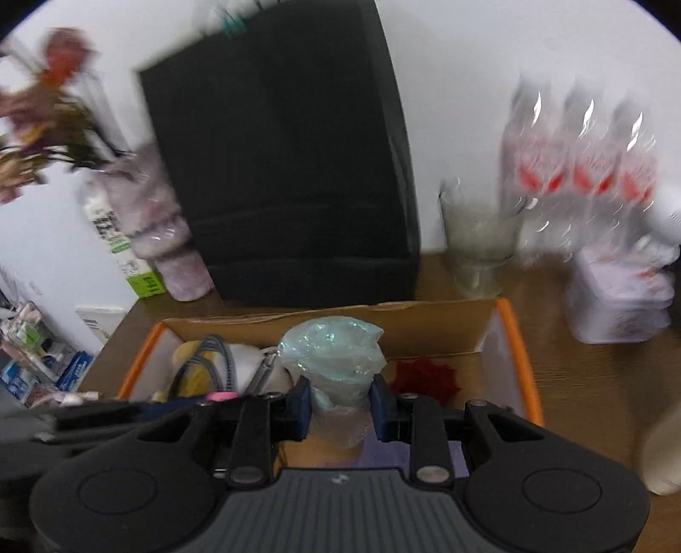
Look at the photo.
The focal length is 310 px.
the orange-rimmed cardboard box at (517, 340) camera range: 19.8 cm.
depth at the surface at (405, 166): 27.0 cm.
depth at the surface at (219, 373): 26.1 cm.
deeper object, the surface at (155, 317) vs the surface at (576, 363): The surface at (155, 317).
